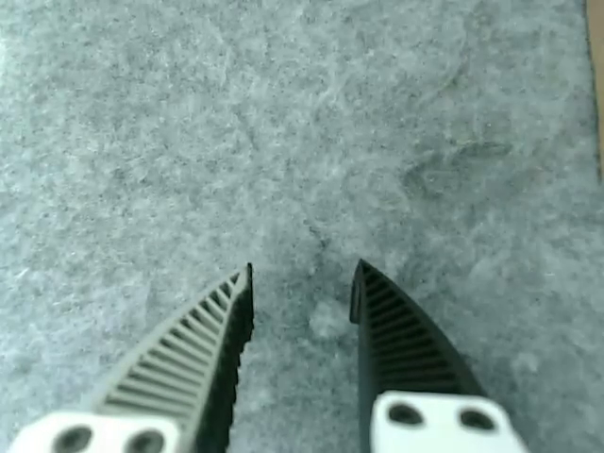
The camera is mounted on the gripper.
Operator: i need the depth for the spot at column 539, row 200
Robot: It's about 0.143 m away.
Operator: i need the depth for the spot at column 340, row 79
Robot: It's about 0.156 m away.
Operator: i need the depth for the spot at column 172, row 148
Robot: It's about 0.153 m away.
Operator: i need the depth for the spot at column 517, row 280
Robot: It's about 0.138 m away.
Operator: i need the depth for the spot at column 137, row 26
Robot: It's about 0.164 m away.
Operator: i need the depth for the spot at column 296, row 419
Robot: It's about 0.133 m away.
